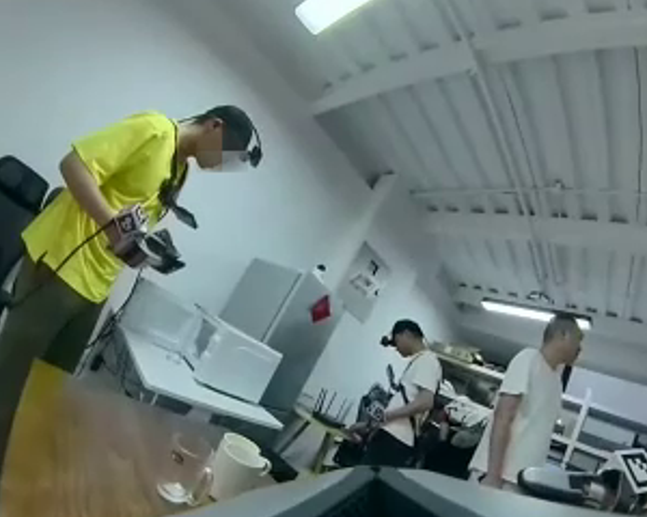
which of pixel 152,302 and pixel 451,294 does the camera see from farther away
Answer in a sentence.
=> As for pixel 152,302 and pixel 451,294, the farther away is pixel 451,294.
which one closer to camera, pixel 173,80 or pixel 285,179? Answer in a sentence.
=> Checking pixel 173,80 against pixel 285,179, the one with less depth is pixel 173,80.
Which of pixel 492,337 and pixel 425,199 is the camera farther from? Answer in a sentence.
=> Of pixel 492,337 and pixel 425,199, the camera is farther from pixel 492,337.
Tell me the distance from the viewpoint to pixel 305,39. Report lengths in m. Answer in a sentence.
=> The depth at pixel 305,39 is 2.19 m.
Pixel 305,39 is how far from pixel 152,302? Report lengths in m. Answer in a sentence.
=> The distance of pixel 152,302 from pixel 305,39 is about 2.03 m.
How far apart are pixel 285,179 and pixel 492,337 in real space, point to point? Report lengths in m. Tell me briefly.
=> Straight-line distance, pixel 285,179 to pixel 492,337: 3.48 m.
